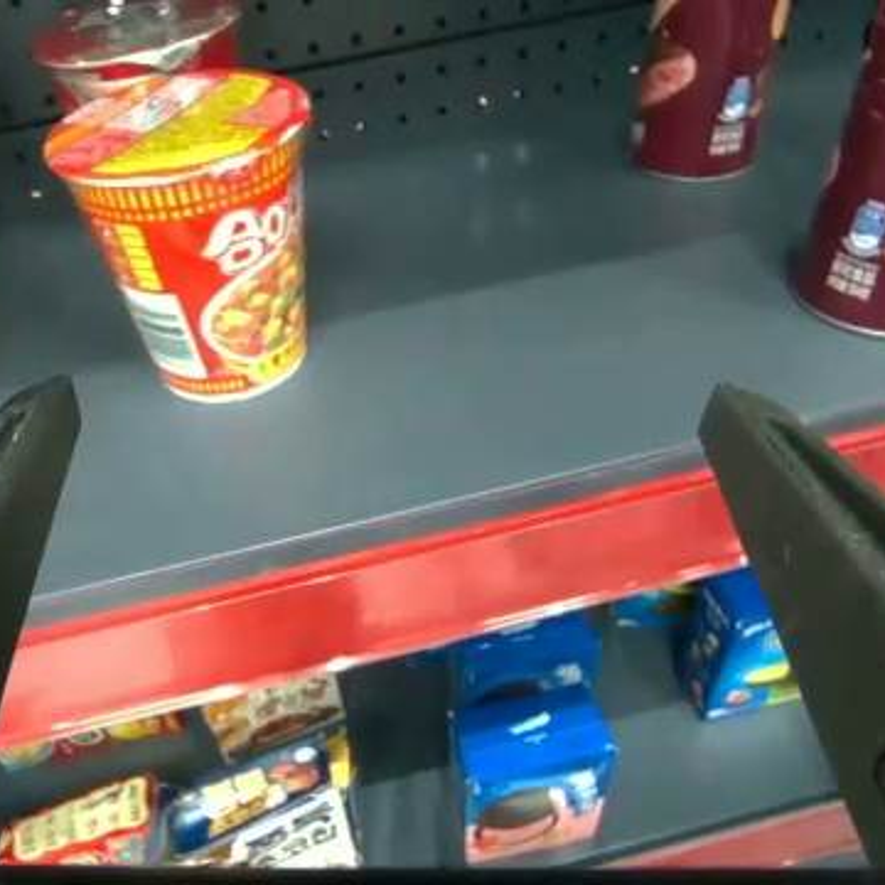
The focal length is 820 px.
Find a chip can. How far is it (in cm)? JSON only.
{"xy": [175, 156], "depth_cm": 26.5}
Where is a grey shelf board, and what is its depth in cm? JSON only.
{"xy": [549, 291], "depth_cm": 37.2}
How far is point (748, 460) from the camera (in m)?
0.110
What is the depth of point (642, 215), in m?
0.411
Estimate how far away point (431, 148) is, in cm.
49.0
